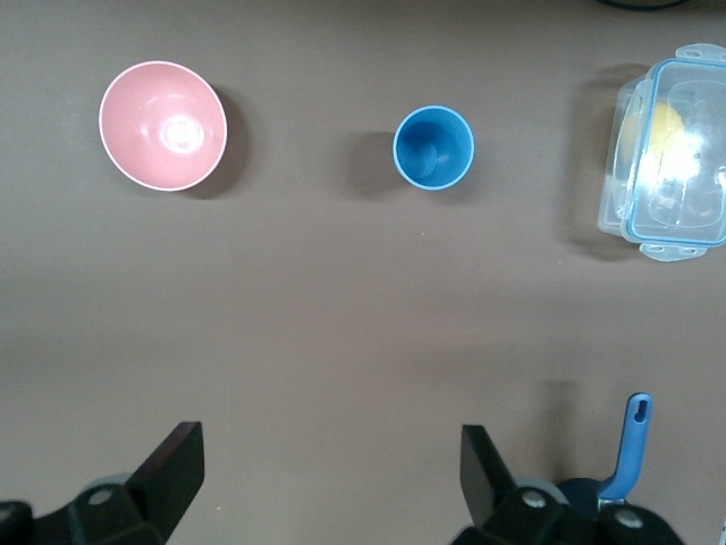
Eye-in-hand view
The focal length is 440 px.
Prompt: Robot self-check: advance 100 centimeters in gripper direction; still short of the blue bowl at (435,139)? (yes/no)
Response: no

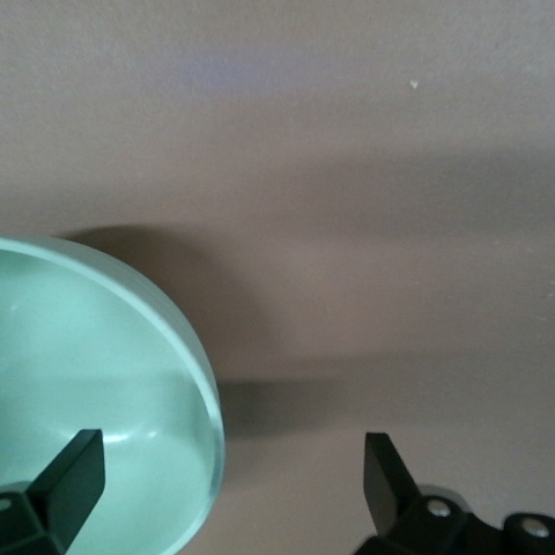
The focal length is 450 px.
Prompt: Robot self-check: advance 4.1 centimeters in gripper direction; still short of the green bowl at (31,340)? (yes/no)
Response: no

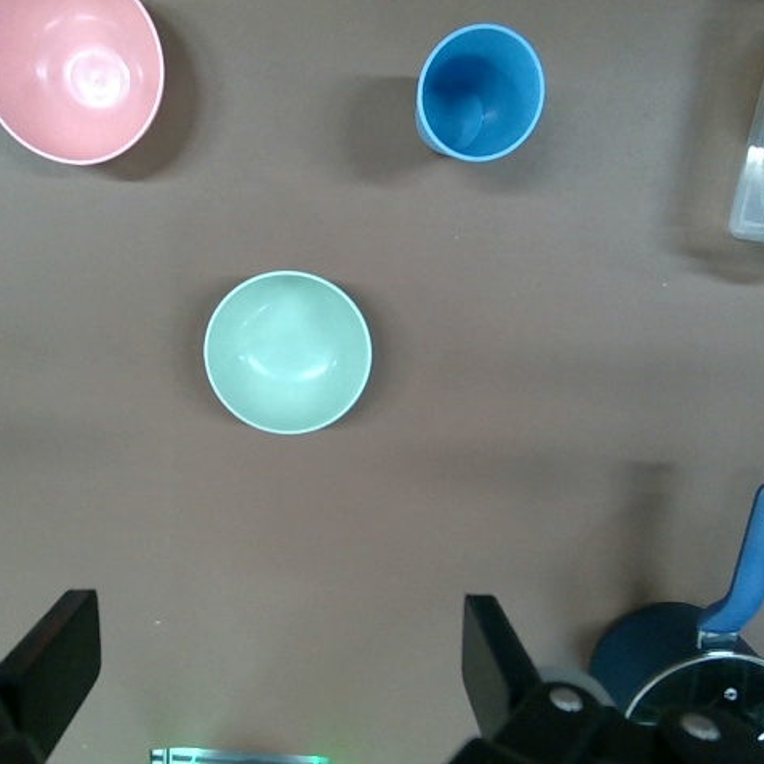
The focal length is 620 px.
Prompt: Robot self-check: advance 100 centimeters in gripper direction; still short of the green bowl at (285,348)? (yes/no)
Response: no

